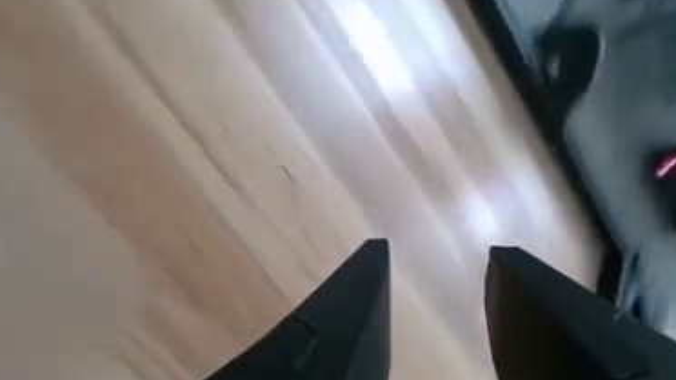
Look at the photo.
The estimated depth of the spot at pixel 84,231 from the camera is 194 mm.
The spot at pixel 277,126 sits 256 mm from the camera.
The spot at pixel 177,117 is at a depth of 224 mm.
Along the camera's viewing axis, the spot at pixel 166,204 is 215 mm out.
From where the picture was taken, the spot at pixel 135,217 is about 206 mm away.
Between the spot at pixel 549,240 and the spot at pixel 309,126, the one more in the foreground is the spot at pixel 309,126.
